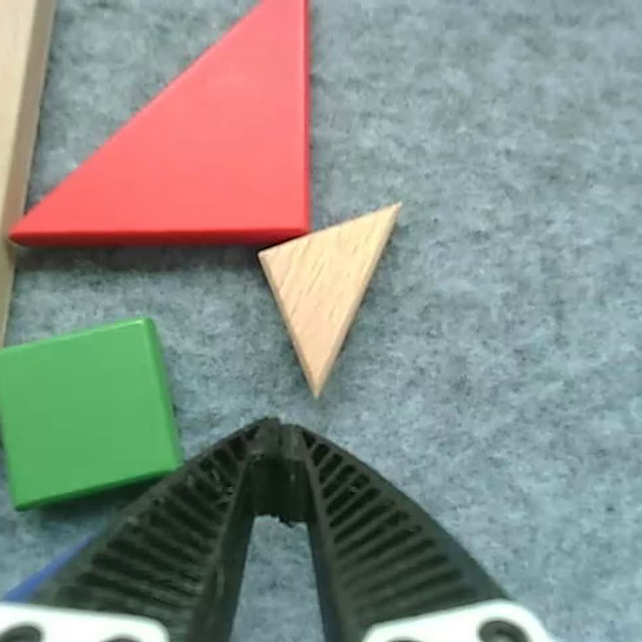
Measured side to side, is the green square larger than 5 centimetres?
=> no
